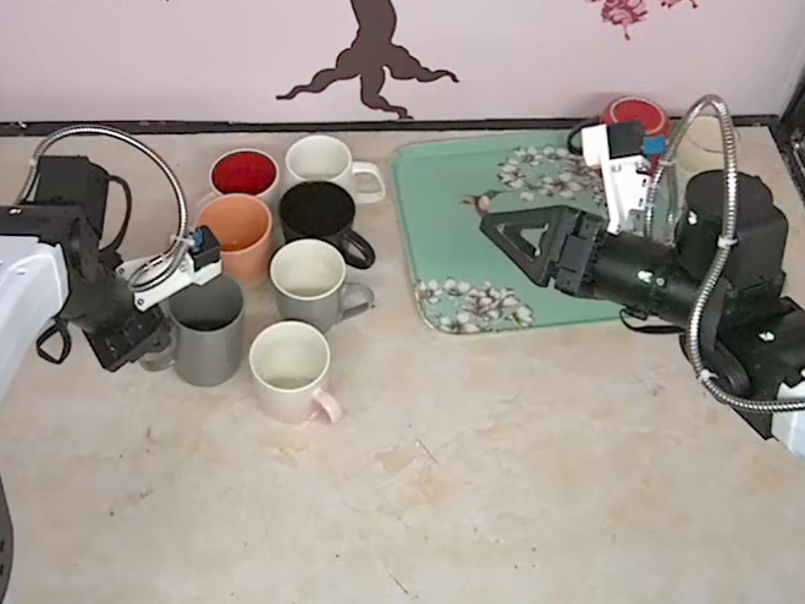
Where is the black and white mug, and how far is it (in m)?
(309, 210), 1.016 m
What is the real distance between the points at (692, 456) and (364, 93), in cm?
62.4
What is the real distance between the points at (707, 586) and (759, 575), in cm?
5.5
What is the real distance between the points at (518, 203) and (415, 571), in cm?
48.6
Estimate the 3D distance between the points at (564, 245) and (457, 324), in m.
0.364
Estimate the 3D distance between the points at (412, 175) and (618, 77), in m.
0.327
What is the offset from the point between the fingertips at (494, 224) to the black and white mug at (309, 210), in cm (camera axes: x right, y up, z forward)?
-16.8, 1.1, 25.0
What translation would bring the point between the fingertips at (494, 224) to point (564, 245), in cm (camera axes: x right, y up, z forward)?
4.0, -1.5, -8.3
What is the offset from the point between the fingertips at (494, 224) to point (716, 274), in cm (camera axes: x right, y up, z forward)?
12.4, -3.1, -16.2
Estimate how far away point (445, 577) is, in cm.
85.1
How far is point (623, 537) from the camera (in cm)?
87.8
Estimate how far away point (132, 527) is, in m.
0.890
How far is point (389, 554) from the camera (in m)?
0.870
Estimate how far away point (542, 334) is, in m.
1.021
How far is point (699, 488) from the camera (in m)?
0.917
